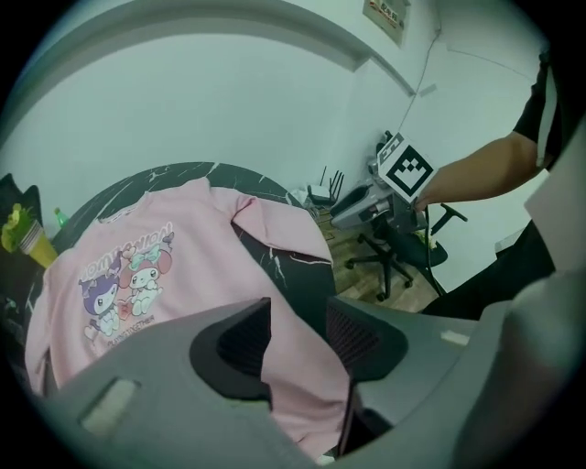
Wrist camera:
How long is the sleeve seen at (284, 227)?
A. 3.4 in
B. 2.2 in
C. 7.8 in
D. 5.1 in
C. 7.8 in

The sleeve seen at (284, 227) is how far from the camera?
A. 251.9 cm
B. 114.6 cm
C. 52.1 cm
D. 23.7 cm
D. 23.7 cm

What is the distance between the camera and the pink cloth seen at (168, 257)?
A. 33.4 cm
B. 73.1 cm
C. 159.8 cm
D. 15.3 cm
D. 15.3 cm

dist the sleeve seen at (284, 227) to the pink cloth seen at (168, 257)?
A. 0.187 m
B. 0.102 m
A. 0.187 m

